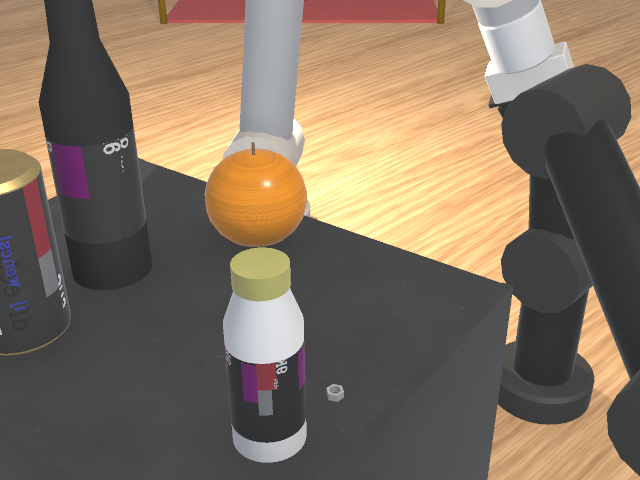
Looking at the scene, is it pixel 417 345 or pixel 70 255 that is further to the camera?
pixel 70 255

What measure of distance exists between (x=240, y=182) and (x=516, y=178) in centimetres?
79.3

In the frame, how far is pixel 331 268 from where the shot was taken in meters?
0.61

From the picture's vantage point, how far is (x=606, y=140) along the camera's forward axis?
0.65 m

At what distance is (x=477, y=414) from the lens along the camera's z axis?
612 mm

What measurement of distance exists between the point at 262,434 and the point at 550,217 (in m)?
0.39

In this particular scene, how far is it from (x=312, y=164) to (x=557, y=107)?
719 mm

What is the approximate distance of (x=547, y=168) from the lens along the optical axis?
68.5 cm

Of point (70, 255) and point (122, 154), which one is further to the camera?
point (70, 255)

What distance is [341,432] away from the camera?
46.3 centimetres

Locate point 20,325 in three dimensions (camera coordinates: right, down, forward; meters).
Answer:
(-0.191, 0.055, 0.513)

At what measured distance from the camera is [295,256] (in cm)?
63.1

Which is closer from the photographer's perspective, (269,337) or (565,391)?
(269,337)

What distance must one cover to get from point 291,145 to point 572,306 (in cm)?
46.4

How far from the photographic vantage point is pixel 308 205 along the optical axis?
1151 millimetres

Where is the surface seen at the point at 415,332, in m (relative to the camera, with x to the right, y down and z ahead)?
(0.065, 0.063, 0.545)

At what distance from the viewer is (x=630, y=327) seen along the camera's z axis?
0.56m
